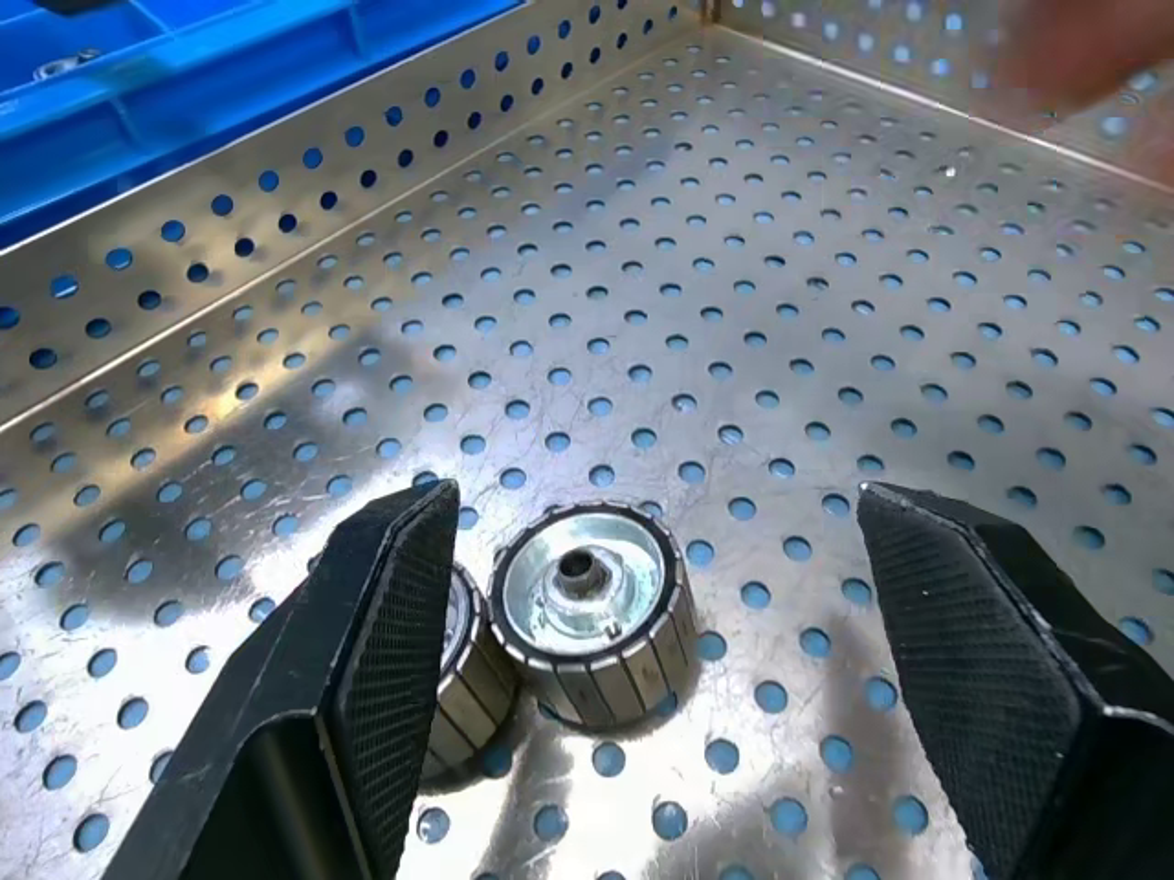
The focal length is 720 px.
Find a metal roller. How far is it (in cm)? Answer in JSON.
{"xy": [589, 591], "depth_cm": 12.8}
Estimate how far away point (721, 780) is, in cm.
13.4
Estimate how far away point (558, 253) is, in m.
0.228
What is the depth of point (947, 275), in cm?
20.8
